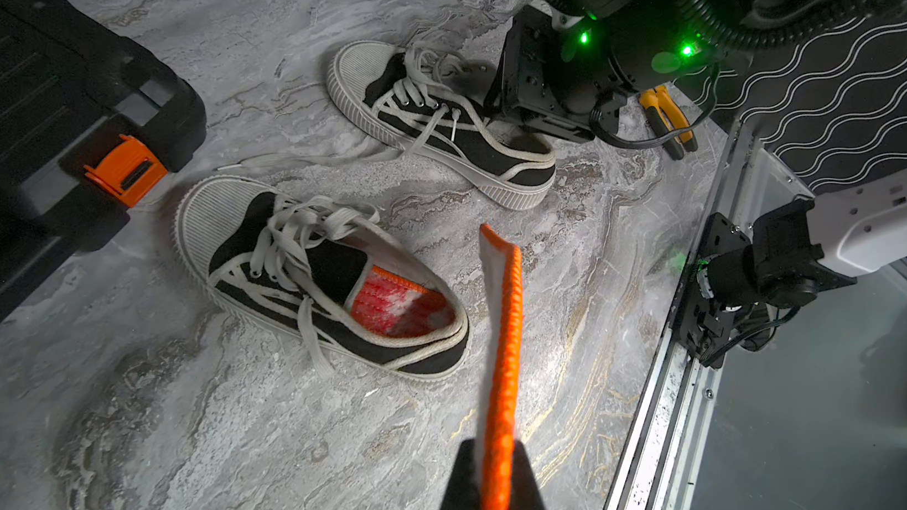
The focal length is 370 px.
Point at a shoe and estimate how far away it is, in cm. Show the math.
Pixel: (296, 264)
Opposite edges: (192, 188), (459, 363)
Size in pixels = sqrt((459 - 192)^2 + (363 - 188)^2) = 319 px
True size ≈ 23.2 cm
Distance = focal length * true size / size in pixels = 370 * 23.2 / 319 = 26.9 cm
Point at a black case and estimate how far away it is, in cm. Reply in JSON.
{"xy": [71, 87], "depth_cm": 23.2}
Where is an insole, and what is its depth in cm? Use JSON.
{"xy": [399, 308], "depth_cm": 30.7}
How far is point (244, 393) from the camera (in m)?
0.281
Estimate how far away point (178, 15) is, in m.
0.345
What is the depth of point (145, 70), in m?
0.250
